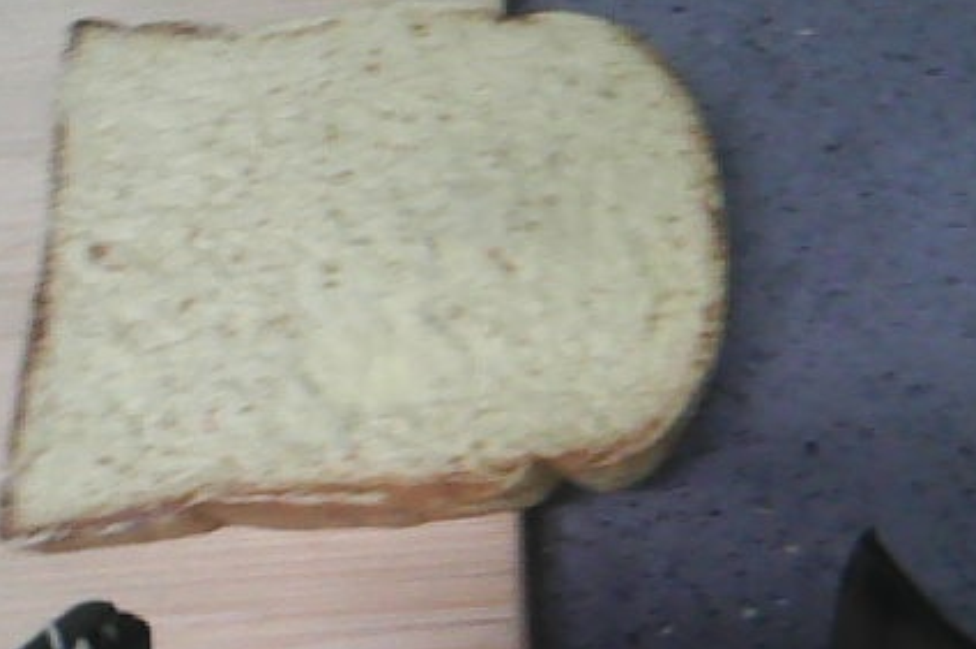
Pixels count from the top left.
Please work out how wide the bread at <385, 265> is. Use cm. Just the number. 14.0
